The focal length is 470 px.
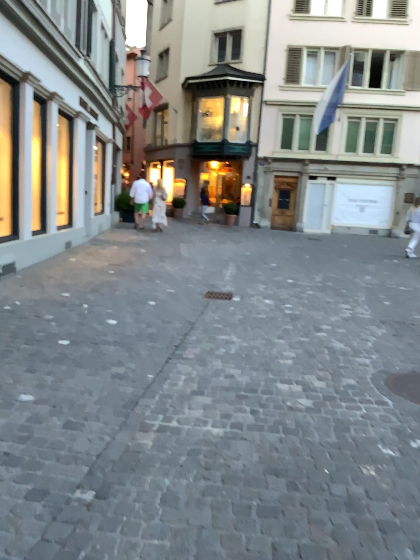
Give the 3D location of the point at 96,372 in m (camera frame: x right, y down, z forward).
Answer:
(-0.80, 0.69, 3.33)

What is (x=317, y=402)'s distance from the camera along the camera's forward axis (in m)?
3.01

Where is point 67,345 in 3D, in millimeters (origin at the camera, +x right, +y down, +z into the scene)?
(-1151, 585, 3830)

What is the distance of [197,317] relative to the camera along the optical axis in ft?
15.9

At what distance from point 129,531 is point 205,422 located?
37.8 inches

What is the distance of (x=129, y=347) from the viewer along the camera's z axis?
3.92 metres

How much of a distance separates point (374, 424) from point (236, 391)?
876 millimetres

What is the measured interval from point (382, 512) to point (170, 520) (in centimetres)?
88

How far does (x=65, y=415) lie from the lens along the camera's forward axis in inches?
104

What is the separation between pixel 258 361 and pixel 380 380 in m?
0.91

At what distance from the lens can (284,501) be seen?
2.00 metres

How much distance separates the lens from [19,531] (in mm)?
1750

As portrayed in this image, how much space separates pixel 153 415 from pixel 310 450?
36.0 inches

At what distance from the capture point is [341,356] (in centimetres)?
389

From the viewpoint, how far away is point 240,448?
2.41 metres

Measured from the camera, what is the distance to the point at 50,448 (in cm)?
232

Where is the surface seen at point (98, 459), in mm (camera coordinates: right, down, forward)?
(-534, 894, 2266)
